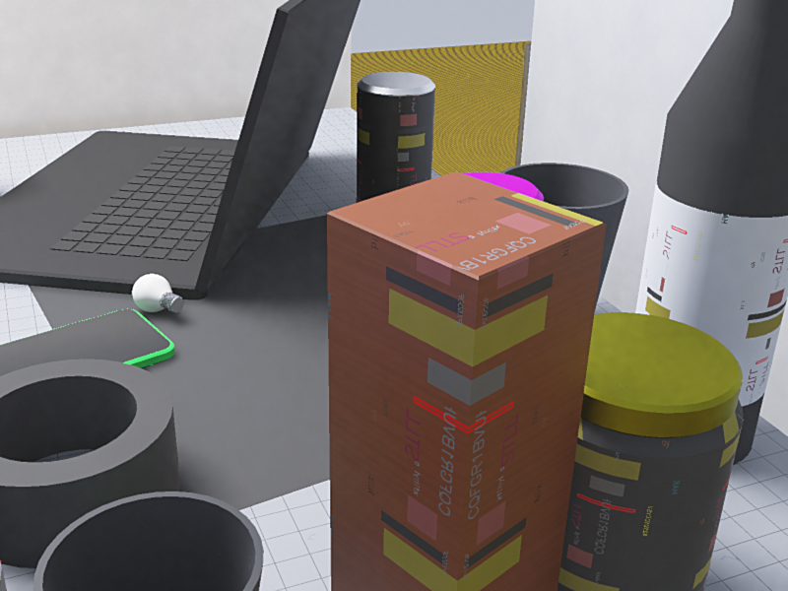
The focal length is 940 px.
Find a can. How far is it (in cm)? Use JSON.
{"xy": [393, 132], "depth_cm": 77.8}
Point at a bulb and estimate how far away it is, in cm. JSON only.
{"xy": [156, 295], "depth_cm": 65.4}
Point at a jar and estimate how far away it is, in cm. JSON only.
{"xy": [650, 456], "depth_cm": 35.9}
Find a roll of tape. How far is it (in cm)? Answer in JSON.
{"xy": [71, 423], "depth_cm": 51.6}
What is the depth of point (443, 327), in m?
0.301
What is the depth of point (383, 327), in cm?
32.4
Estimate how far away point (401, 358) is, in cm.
32.2
